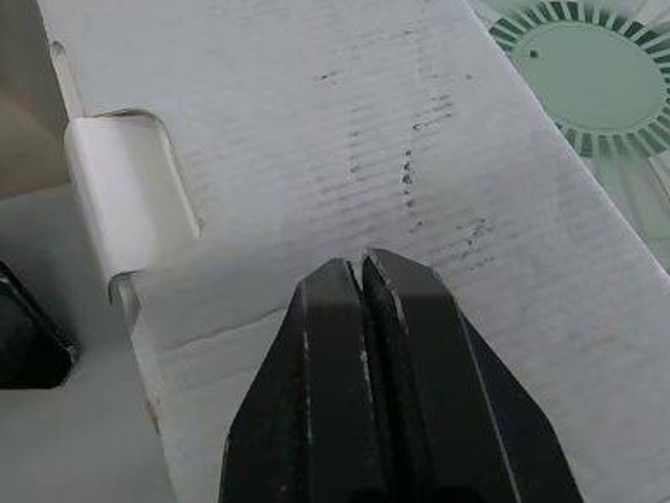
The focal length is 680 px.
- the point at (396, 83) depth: 125 mm.
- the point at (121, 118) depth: 115 mm.
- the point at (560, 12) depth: 140 mm.
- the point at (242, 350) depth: 96 mm.
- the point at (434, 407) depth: 66 mm.
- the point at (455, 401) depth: 67 mm.
